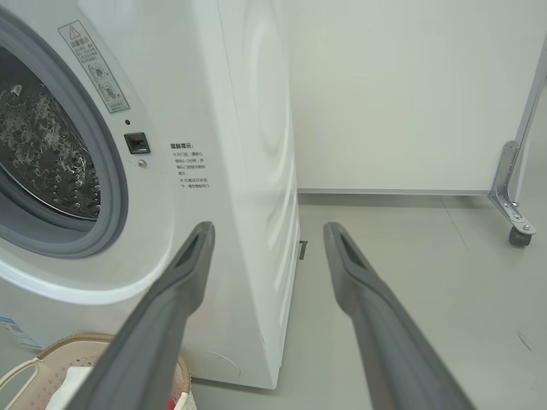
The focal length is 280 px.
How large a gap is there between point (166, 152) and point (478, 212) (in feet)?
3.282

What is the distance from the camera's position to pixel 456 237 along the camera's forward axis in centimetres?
82.6

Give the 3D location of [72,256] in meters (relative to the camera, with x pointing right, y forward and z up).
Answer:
(-0.297, 0.384, -0.075)

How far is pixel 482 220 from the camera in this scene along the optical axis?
2.881ft

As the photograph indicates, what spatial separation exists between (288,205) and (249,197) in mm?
315

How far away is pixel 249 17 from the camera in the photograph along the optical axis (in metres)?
0.333

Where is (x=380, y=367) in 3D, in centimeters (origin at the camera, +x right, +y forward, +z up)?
(2.5, 6.2, -3.7)

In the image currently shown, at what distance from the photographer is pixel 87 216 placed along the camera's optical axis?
449mm

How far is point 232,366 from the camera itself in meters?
0.451

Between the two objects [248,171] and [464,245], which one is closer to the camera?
[248,171]

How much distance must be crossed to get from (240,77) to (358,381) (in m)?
0.540

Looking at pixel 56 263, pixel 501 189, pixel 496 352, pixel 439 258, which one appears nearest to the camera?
pixel 56 263

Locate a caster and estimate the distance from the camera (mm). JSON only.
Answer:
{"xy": [518, 235], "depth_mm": 751}

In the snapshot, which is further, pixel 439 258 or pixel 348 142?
pixel 348 142

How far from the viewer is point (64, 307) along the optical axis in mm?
433

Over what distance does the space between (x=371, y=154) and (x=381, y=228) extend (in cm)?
23.3

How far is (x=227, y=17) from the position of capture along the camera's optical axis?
0.260 metres

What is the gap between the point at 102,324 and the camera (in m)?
0.443

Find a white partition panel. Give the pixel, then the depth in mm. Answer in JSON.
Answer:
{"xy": [406, 85], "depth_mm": 768}
